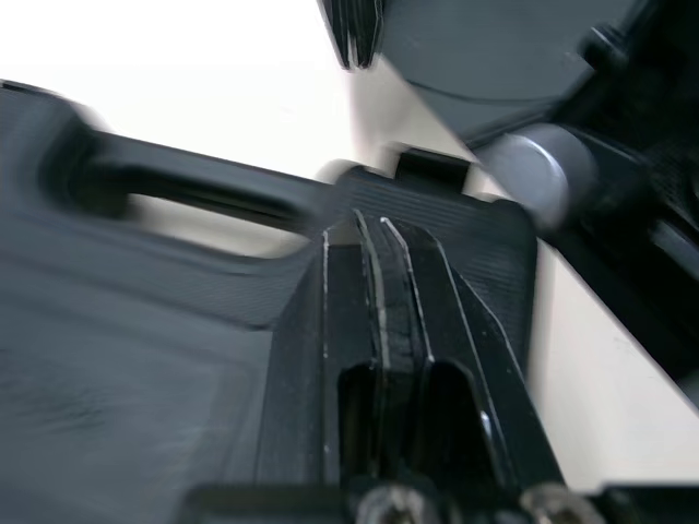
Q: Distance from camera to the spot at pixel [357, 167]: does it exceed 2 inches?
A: yes
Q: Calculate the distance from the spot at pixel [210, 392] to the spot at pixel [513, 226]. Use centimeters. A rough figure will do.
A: That's roughly 9 centimeters.
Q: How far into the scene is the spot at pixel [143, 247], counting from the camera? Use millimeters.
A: About 120 millimeters.
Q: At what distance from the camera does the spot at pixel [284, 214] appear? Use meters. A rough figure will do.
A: I'd estimate 0.14 meters.
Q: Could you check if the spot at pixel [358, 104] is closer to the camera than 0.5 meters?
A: yes
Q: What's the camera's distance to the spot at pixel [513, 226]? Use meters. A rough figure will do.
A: Approximately 0.12 meters.
